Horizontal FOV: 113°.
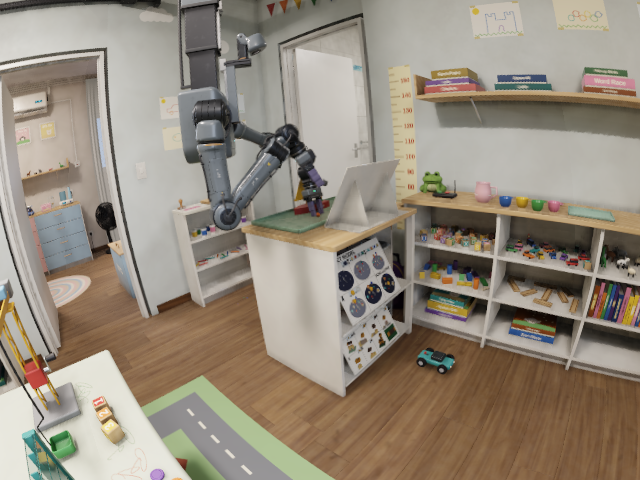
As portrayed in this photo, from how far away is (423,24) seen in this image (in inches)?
63.72

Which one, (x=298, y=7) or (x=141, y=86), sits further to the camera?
(x=298, y=7)

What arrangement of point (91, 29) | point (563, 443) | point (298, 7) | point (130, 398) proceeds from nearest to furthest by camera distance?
point (130, 398) < point (563, 443) < point (91, 29) < point (298, 7)

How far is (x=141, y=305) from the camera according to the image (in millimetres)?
2200

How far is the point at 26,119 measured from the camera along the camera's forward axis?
298.1 centimetres

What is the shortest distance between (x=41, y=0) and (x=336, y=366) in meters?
2.863

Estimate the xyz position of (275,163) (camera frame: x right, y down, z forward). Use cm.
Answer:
(-15.3, -26.3, 108.5)

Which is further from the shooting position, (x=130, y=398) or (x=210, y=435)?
(x=210, y=435)

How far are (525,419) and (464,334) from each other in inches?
27.13

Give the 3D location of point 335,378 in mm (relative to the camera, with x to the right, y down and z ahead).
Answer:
(72, 639, 1404)

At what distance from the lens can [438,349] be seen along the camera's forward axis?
5.458 feet

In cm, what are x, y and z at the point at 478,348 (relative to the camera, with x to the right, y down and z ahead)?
(89.2, 61.1, 160.7)

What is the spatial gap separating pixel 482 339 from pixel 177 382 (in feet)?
5.582

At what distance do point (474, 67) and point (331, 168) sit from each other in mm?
1719

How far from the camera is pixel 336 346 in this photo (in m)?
1.330

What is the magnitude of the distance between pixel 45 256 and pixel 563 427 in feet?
17.118

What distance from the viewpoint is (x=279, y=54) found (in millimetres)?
2482

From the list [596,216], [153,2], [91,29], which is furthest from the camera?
[153,2]

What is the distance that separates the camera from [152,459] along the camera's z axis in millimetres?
472

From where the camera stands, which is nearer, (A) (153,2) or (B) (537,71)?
(B) (537,71)

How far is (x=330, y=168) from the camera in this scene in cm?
301.8

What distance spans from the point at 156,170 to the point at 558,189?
2.612 metres

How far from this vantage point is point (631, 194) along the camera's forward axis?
3.649 ft
